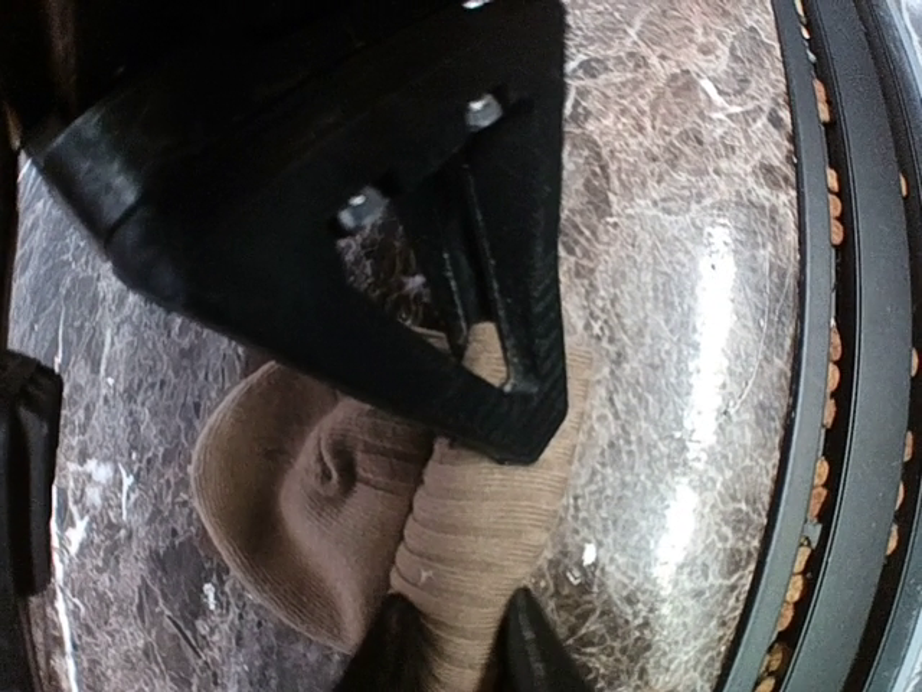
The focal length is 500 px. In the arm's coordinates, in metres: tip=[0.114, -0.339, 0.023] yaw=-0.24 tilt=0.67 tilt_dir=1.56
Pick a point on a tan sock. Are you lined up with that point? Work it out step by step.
Tan sock: at (484, 515)
Where the gripper would land if lowered vertically: (459, 606)
Error right in the image ≈ 0.006 m
Error up in the image ≈ 0.020 m
Image right, in the arm's axes = (cos(yaw), sin(yaw)) = (cos(-0.24), sin(-0.24)) = (0.971, -0.238)
Image up, in the arm's axes = (-sin(yaw), cos(yaw)) = (0.238, 0.971)
Move = error right · image right + error up · image up = 0.006 · (0.971, -0.238) + 0.020 · (0.238, 0.971) = (0.011, 0.018) m
Target = tip + move = (0.114, -0.339) + (0.011, 0.018) = (0.125, -0.321) m
Length of the move = √(0.011² + 0.018²) = 0.021 m
Lined up (within 0.02 m)? 0.021 ≥ 0.02, so no
